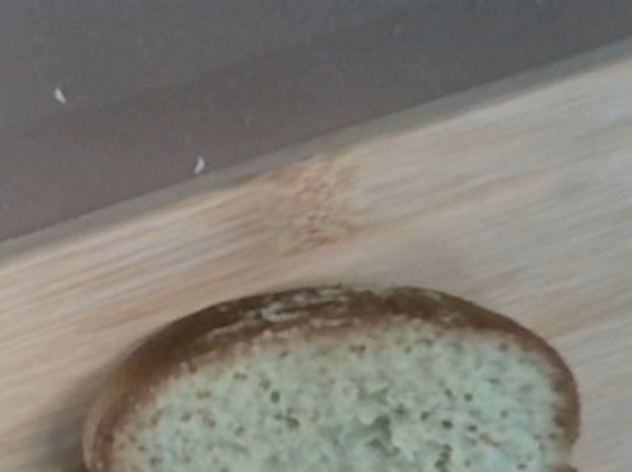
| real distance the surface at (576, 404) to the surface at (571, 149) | 5.2 centimetres |
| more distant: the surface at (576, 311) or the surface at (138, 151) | the surface at (576, 311) |
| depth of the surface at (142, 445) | 16.0 centimetres |
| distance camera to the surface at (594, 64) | 19.2 centimetres |
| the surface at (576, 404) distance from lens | 18.8 centimetres |
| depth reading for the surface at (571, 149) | 19.1 centimetres |
